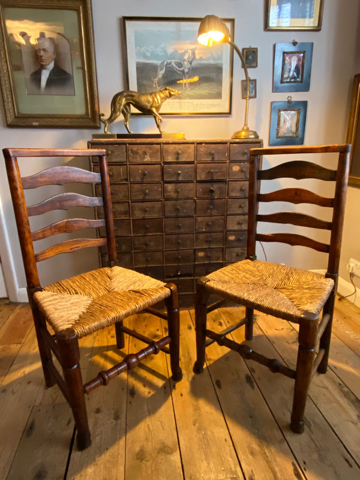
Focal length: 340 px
the chair back post at (338, 212) distance to camera (m):
1.2
the rush seat chair at (285, 279) distance to camera (m):
1.3
the wooden chair frame at (29, 258) distance to camera (m):
1.2
the bank of small drawers distance to camera (m):
1.7
